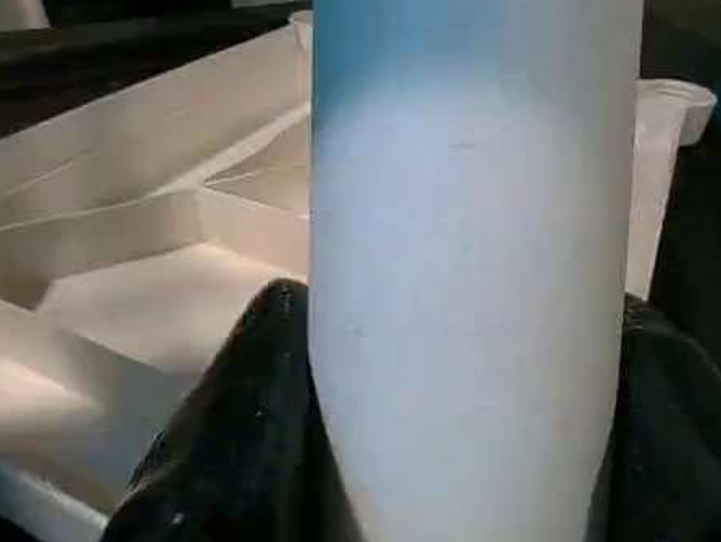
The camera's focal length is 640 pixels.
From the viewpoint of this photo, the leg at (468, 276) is 2.7 inches away.
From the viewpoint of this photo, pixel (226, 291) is 11.8 inches away.
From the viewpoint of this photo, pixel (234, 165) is 14.7 inches away.
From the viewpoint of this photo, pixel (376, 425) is 2.9 inches away.
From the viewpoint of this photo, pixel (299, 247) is 12.1 inches away.
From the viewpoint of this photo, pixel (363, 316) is 2.9 inches away.
